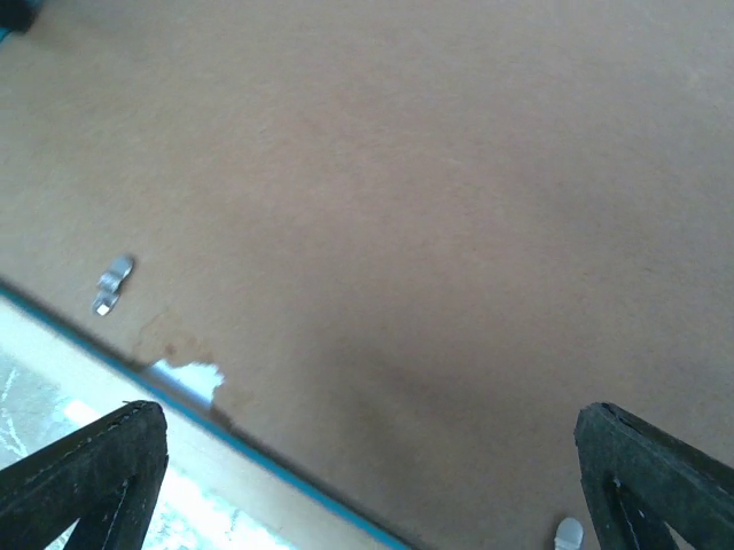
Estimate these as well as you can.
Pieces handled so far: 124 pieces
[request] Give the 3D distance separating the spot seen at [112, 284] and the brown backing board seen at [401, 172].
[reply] 122mm
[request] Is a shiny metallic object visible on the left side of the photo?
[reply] Yes, it is.
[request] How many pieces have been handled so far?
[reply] 124 pieces
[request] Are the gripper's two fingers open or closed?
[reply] The gripper's two fingers are open and set apart from each other.
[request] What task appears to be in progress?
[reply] Possibly handling small parts on a brown board
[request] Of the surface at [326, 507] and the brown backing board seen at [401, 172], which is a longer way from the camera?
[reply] the brown backing board seen at [401, 172]
